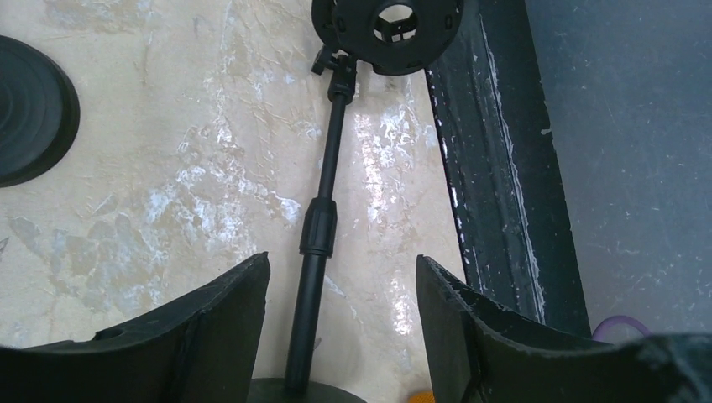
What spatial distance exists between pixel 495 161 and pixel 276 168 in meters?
0.198

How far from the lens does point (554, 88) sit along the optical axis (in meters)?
0.348

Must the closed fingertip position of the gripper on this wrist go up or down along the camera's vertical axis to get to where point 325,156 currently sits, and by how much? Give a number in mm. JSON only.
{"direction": "up", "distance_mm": 63}

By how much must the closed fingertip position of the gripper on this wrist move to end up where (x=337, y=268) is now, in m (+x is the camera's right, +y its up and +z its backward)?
(-0.013, -0.029, -0.153)

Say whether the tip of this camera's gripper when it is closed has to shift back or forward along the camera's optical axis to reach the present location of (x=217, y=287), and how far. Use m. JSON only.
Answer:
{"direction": "back", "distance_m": 0.043}

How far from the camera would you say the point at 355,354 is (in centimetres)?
29.9

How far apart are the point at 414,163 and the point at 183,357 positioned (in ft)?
0.888

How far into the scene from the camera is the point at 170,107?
0.285 metres

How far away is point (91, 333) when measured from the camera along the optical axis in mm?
262

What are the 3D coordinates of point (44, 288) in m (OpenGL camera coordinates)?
(-0.229, -0.061, -0.258)

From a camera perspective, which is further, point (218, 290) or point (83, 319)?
point (83, 319)

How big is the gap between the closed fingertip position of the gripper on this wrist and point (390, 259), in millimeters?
168

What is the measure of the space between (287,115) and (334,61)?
0.059 m

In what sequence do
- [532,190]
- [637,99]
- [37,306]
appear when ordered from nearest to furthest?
[37,306]
[532,190]
[637,99]

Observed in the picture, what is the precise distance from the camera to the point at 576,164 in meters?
0.346

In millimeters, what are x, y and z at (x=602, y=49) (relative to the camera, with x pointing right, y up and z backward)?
(244, 158, -362)

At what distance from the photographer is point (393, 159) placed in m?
0.319

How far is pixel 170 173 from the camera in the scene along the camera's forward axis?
0.281 metres

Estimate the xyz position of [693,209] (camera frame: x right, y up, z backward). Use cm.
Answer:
(34.3, -0.5, -36.8)

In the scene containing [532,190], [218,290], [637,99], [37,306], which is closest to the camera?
[218,290]

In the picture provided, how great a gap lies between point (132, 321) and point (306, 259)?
189mm

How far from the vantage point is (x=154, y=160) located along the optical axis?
0.917 ft

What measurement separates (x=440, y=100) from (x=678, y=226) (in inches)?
11.01

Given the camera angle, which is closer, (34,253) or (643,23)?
(34,253)

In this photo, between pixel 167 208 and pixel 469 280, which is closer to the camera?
pixel 167 208

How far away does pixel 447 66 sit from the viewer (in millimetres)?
331

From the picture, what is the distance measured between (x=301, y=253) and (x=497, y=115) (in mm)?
221
